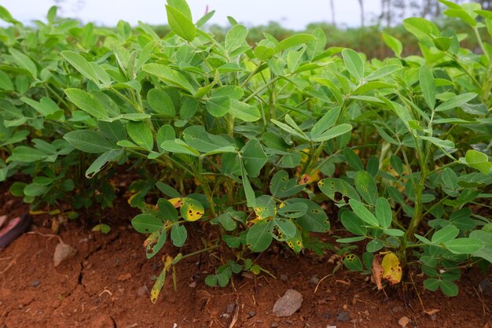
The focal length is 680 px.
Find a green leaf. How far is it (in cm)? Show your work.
Pixel: (89, 141)
Endpoints: (64, 136), (116, 148)
Apparent size = √((116 − 64)² + (148 − 136)²) = 53 px
Physical size ≈ 5.5 cm
Distance from the camera = focal length × physical size ÷ apparent size = 680 × 5.5 ÷ 53 = 70.6 cm
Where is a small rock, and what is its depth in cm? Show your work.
Pixel: (288, 304)
Endpoints: (275, 315), (300, 293)
Apparent size = √((300 − 275)² + (315 − 293)²) = 33 px
Physical size ≈ 3.7 cm
Distance from the camera = focal length × physical size ÷ apparent size = 680 × 3.7 ÷ 33 = 76.2 cm
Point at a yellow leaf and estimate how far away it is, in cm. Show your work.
Pixel: (391, 268)
Endpoints: (389, 252), (394, 284)
Apparent size = √((394 − 389)² + (284 − 252)²) = 32 px
Physical size ≈ 3.4 cm
Distance from the camera = focal length × physical size ÷ apparent size = 680 × 3.4 ÷ 32 = 72.2 cm
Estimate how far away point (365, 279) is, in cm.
79.7
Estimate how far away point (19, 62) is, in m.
0.850
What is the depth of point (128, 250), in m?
0.909
